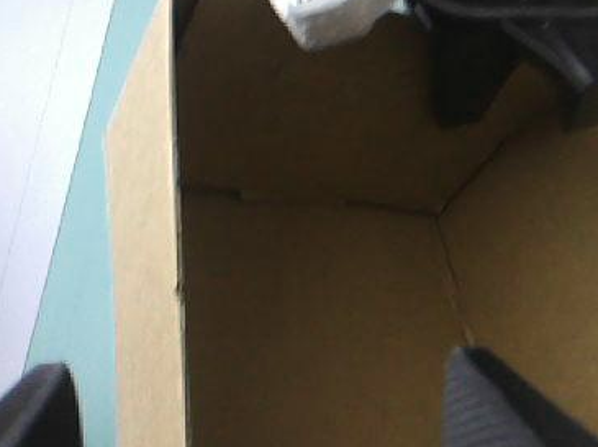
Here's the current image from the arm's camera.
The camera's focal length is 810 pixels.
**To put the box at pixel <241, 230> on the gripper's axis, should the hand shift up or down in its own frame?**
Down.

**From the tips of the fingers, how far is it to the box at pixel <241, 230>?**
24.8 cm.

